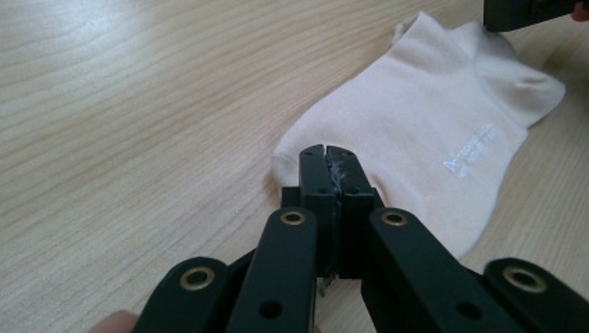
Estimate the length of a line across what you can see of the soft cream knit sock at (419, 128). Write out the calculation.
Physical size ≈ 8.6 cm
Opposite edges: (344, 84), (502, 177)
Apparent size = sqrt((502 - 344)^2 + (177 - 84)^2) = 183 px
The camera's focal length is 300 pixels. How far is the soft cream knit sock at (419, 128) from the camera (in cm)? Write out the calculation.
Depth = focal length * physical size / apparent size = 300 * 8.6 / 183 = 14.1 cm
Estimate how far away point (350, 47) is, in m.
0.174
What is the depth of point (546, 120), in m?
0.183
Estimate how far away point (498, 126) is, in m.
0.155
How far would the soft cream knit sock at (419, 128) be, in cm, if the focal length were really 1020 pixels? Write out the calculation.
Depth = focal length * physical size / apparent size = 1020 * 8.6 / 183 = 47.9 cm
